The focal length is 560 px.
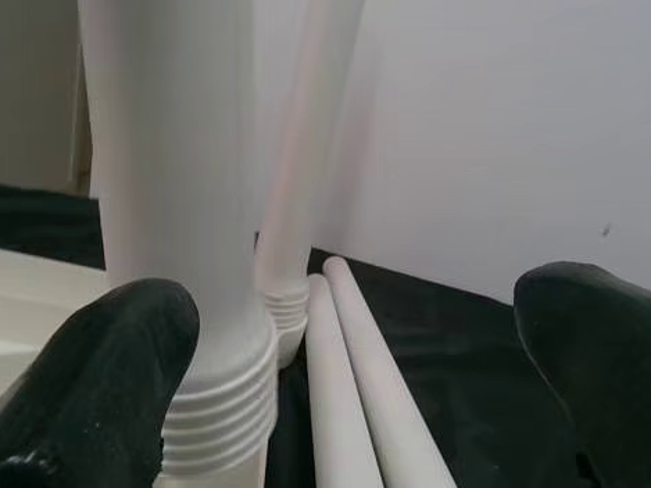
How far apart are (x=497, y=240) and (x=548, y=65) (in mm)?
164

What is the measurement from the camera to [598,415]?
3.05 inches

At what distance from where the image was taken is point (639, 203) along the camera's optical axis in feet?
1.707

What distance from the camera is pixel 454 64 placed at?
0.504m

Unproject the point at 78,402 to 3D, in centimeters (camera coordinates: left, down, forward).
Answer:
(2.8, 1.8, 6.1)

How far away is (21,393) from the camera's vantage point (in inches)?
2.44

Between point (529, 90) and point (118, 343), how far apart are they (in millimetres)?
504

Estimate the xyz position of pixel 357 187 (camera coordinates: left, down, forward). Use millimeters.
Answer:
(-31, -54, 538)

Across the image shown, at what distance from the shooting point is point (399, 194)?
537 mm

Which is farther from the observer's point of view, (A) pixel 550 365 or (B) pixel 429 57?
(B) pixel 429 57

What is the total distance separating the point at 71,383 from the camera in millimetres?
63

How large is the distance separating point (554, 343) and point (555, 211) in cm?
47.6

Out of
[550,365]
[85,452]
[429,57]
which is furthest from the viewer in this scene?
[429,57]

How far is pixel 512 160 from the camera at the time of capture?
521mm

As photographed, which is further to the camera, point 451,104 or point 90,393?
point 451,104

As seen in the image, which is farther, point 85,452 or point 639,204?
point 639,204

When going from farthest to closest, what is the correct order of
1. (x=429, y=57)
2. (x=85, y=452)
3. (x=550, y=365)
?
(x=429, y=57), (x=550, y=365), (x=85, y=452)

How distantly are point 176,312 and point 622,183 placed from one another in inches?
20.57

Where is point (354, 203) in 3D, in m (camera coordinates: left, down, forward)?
(-0.028, -0.040, 0.542)

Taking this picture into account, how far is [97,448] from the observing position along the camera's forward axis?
62 mm

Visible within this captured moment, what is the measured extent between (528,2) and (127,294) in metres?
0.497

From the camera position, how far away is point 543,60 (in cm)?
49.6

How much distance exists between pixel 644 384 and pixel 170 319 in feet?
0.222
